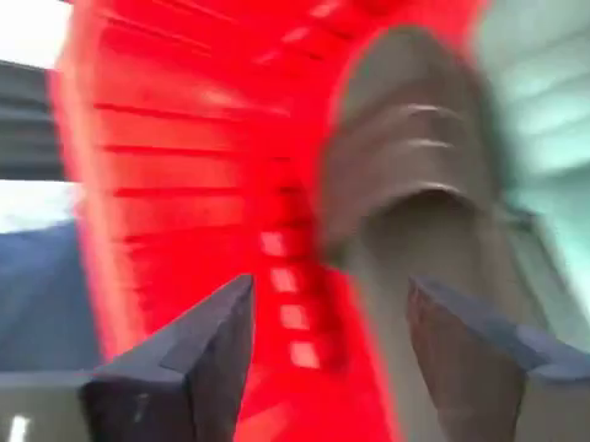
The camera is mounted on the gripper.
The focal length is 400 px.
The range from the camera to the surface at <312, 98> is 36.9 cm.
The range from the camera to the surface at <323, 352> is 32.9 cm.
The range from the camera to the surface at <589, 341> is 22.2 cm.
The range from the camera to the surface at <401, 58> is 23.0 cm.
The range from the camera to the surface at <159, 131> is 29.0 cm.
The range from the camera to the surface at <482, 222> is 20.1 cm.
